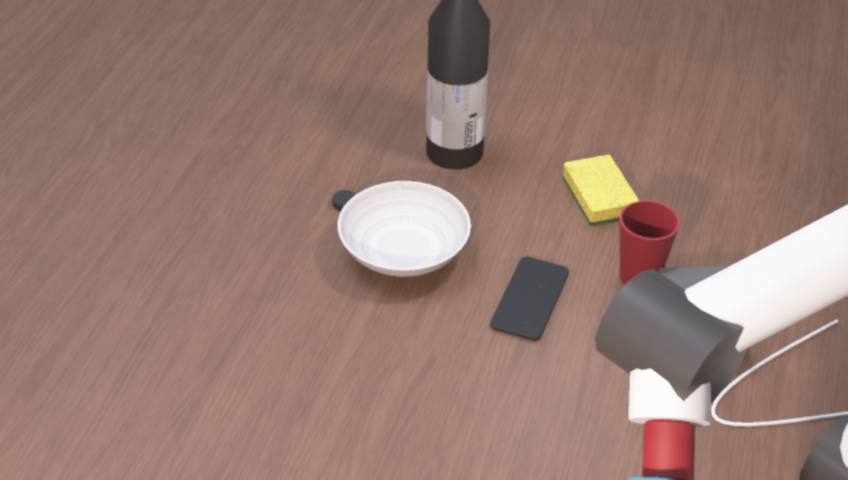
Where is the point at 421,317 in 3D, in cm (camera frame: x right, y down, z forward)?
(-0.3, 10.3, 171.1)

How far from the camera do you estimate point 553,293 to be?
173.5cm

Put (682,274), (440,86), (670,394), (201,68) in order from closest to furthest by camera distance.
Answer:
(670,394) → (682,274) → (440,86) → (201,68)

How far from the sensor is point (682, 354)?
107.6 centimetres

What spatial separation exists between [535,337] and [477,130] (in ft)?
1.227

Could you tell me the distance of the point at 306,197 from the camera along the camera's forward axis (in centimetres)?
188.8

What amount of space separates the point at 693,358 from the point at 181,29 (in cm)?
138.5

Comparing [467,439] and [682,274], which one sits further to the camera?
[682,274]

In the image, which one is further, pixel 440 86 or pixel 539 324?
pixel 440 86

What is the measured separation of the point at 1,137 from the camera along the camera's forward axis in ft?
6.508

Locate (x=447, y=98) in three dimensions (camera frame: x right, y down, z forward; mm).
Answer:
(34, -204, 1852)

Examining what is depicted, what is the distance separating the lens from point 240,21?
222.9 cm

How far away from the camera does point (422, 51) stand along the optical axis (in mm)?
2168

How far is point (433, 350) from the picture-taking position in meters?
1.668

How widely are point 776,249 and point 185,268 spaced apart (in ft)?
3.009

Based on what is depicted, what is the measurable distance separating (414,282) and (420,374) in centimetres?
16.7

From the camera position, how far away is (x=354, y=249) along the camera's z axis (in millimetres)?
1777
